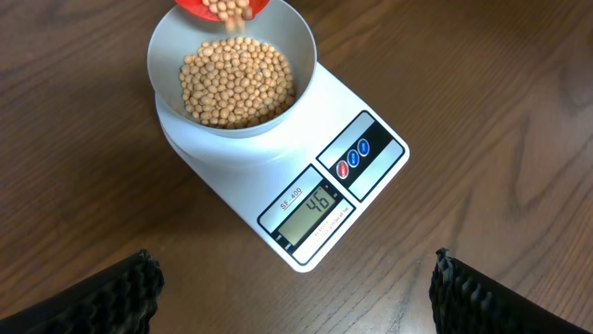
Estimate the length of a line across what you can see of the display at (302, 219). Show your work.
Real span ≈ 5.1 cm
Edge pixels: (285, 238), (327, 193)
Span in pixels = √((327 − 285)² + (238 − 193)²) = 62 px
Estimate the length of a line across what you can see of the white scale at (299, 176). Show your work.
Real span ≈ 15.0 cm
Edge pixels: (220, 196), (337, 79)
Span in pixels = √((337 − 220)² + (196 − 79)²) = 165 px
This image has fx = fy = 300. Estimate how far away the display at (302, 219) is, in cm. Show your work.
Distance = focal length × real span ÷ span in pixels = 300 × 5.1 ÷ 62 = 24.7 cm
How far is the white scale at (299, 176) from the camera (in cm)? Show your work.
Distance = focal length × real span ÷ span in pixels = 300 × 15.0 ÷ 165 = 27.3 cm
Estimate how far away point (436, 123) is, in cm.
30.7
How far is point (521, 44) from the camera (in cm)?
34.3
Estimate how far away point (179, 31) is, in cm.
23.0
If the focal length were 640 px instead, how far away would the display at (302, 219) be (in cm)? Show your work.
Distance = focal length × real span ÷ span in pixels = 640 × 5.1 ÷ 62 = 52.6 cm
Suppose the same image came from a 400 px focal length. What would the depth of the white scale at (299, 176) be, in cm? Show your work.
Distance = focal length × real span ÷ span in pixels = 400 × 15.0 ÷ 165 = 36.4 cm
